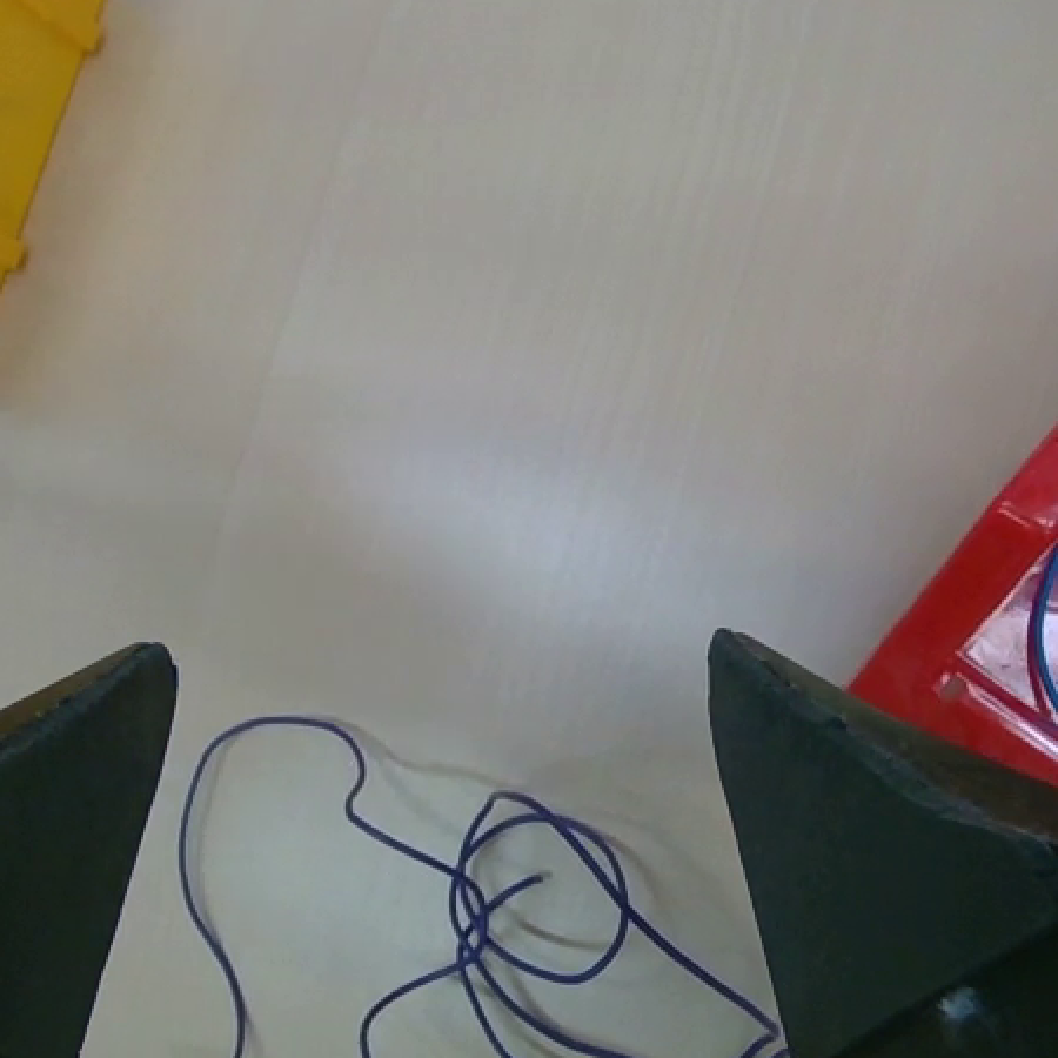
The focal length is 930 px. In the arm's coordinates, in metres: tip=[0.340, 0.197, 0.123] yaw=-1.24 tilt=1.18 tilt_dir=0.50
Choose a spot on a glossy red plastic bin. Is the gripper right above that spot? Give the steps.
Glossy red plastic bin: pixel (948, 673)
Spot straight below the gripper: (598, 709)
Gap right in the picture ≈ 0.077 m
Gap up in the picture ≈ -0.002 m
Picture right, in the arm's axes = (cos(yaw), sin(yaw)) = (cos(-1.24), sin(-1.24)) = (0.325, -0.946)
Picture up, in the arm's axes = (-sin(yaw), cos(yaw)) = (0.946, 0.325)
Move = gap right · picture right + gap up · picture up = 0.077 · (0.325, -0.946) + (-0.002) · (0.946, 0.325) = (0.023, -0.073) m
New position = tip + move = (0.340, 0.197) + (0.023, -0.073) = (0.363, 0.124) m
Distance to move = √(0.023² + (-0.073)²) = 0.077 m
Lined up (within 0.02 m)? 0.077 ≥ 0.02, so no
